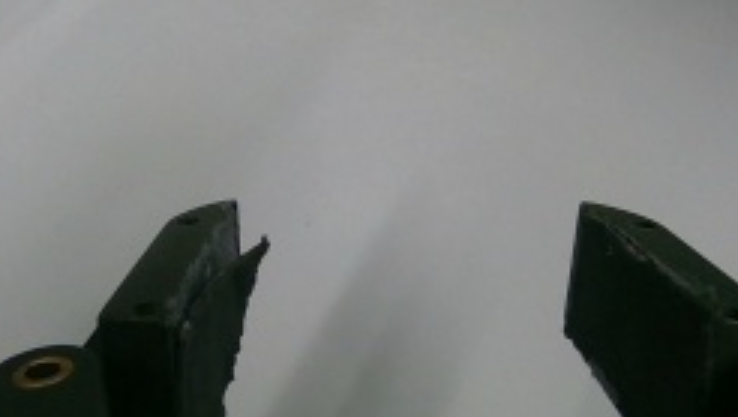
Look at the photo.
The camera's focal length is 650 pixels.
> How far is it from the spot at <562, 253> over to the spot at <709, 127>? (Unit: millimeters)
The distance is about 80 millimeters.
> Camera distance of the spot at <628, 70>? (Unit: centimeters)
Its depth is about 23.2 centimeters.
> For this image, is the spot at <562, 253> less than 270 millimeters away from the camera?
yep
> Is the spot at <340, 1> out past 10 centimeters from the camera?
yep
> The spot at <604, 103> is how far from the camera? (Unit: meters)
The depth is 0.222 meters.
